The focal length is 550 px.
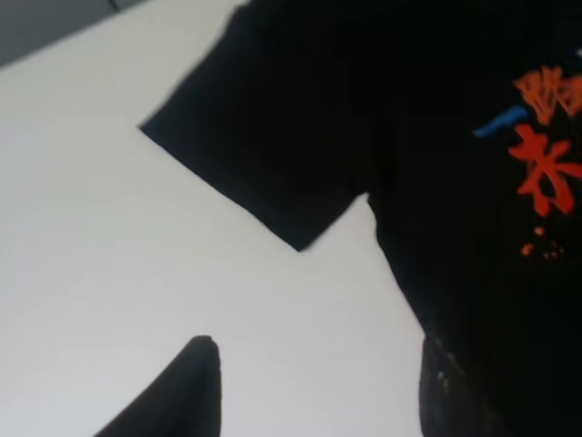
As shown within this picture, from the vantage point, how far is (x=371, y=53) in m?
0.464

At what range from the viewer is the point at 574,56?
1.408 ft

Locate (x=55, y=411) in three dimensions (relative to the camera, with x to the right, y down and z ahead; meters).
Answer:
(-0.169, 0.141, 0.402)

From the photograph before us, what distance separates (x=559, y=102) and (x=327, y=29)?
0.195 metres

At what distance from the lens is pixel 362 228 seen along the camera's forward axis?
40.9 centimetres

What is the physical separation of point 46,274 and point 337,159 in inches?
9.74

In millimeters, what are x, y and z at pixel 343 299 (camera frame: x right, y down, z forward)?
(38, 60, 391)

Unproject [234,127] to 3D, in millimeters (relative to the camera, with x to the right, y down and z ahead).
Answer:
(-47, -74, 462)

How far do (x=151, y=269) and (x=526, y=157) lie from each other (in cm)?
29.3

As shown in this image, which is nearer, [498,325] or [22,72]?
[498,325]

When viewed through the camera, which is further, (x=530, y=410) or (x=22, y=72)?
(x=22, y=72)

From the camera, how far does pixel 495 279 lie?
386 millimetres

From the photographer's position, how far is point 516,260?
0.388m

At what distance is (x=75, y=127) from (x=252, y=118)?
161mm

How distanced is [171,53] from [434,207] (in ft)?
0.895

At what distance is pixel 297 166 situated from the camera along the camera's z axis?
439 mm

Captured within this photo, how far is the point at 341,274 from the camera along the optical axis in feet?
1.306

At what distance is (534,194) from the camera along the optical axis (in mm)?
400

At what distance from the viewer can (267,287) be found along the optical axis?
40.4 cm

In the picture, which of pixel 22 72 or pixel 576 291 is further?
pixel 22 72

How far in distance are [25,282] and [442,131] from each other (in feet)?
1.140
